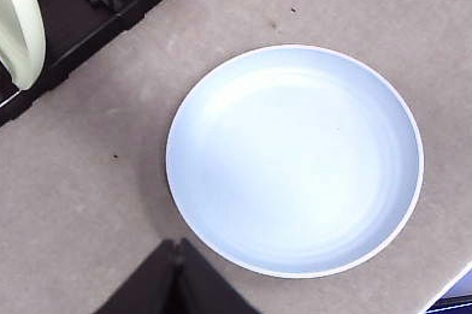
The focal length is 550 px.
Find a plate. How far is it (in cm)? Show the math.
Pixel: (295, 148)
Edge pixels: (166, 161), (423, 161)
Span in the image = 423 - 166 = 257 px
Real span ≈ 19.9 cm
Distance from the camera = focal length · real span / span in the image = 550 · 19.9 / 257 = 42.6 cm
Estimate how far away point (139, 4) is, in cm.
52.6
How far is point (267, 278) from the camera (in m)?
0.422
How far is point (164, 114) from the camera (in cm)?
49.4
